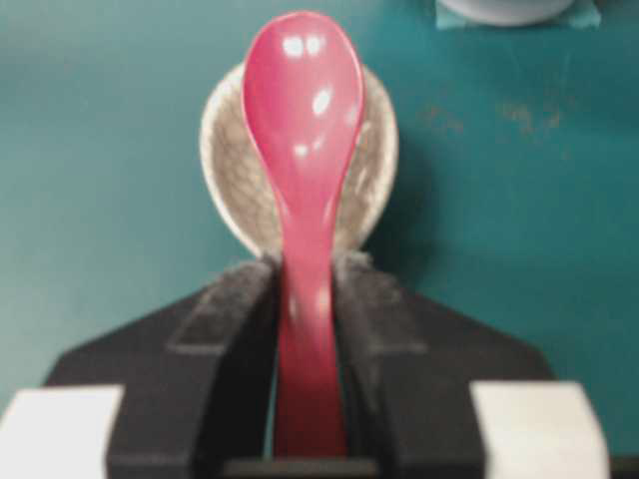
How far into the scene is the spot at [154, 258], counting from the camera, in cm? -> Close to 22.0 cm.
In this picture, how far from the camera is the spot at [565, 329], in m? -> The depth is 0.196 m.
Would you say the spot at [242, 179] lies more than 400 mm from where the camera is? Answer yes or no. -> no
